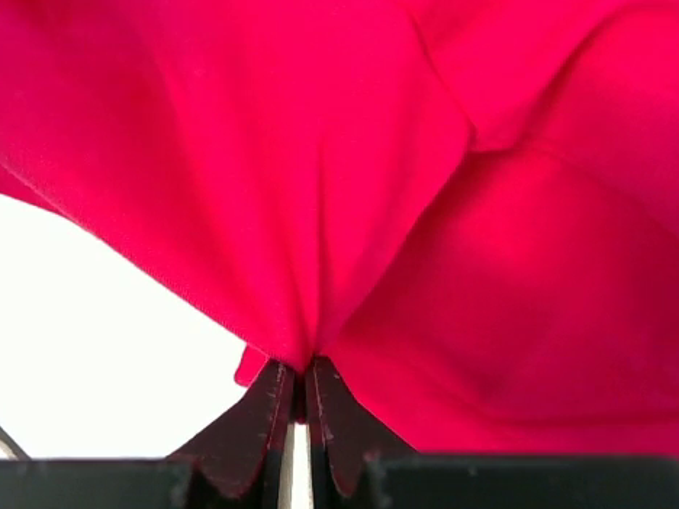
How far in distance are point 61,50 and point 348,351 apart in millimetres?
118

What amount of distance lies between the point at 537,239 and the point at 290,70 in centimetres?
8.2

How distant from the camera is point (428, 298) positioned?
6.84 inches

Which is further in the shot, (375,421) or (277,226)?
(277,226)

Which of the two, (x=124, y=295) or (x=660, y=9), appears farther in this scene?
(x=124, y=295)

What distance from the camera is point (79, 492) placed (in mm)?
31

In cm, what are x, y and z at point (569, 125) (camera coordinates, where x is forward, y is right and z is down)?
(15.3, 5.9, -3.3)

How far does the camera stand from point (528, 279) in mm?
165

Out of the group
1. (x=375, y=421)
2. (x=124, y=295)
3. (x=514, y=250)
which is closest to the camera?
(x=375, y=421)

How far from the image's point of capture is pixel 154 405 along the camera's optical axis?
24.3 cm

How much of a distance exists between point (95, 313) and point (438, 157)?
0.561 feet

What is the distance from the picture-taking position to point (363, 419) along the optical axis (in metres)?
0.09

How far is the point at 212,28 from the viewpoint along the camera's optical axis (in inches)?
6.10

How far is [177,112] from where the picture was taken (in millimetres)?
155

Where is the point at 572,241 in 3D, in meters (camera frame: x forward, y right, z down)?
(0.162, 0.064, -0.003)

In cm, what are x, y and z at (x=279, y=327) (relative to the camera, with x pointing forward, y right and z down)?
(13.9, -1.5, 1.8)

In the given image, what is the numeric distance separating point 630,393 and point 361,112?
10.9 cm

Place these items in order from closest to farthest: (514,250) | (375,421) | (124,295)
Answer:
(375,421) → (514,250) → (124,295)

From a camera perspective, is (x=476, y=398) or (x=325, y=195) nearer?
(x=325, y=195)

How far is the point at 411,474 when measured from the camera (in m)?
0.03

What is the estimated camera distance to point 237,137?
5.99 inches

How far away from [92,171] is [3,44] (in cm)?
4.4

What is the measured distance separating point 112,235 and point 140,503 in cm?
12.3
